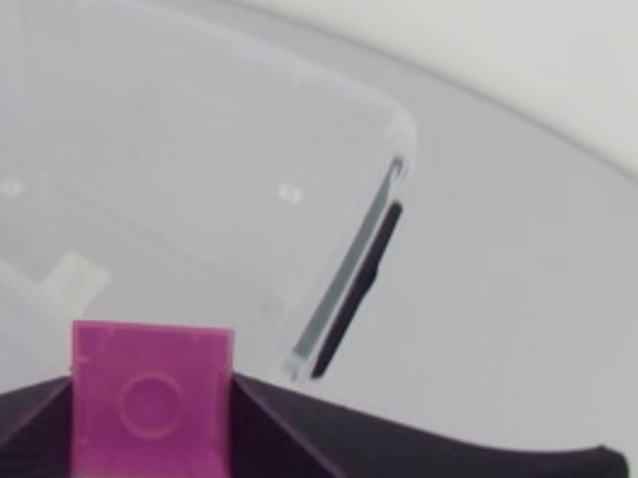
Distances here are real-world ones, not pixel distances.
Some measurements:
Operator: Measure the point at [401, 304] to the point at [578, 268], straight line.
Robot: 21.1 cm
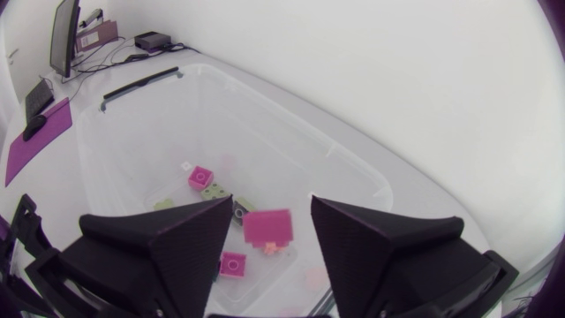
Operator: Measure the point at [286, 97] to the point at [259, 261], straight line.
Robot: 44.2 cm
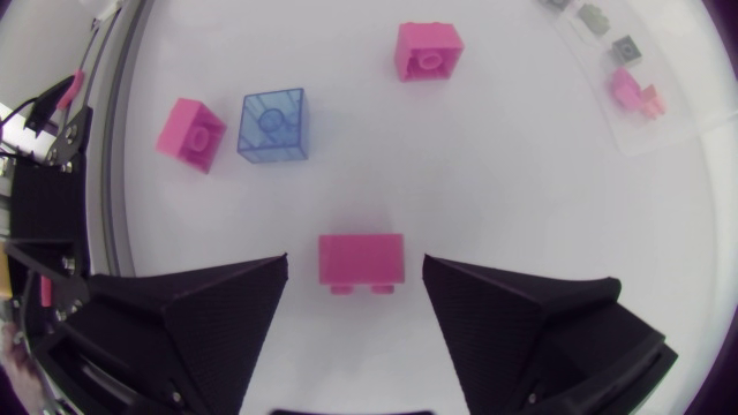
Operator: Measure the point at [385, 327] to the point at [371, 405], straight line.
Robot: 5.0 cm
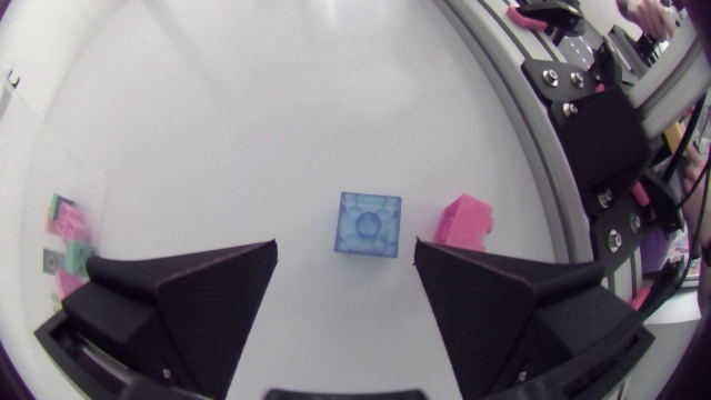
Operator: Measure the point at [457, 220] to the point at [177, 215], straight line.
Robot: 18.4 cm
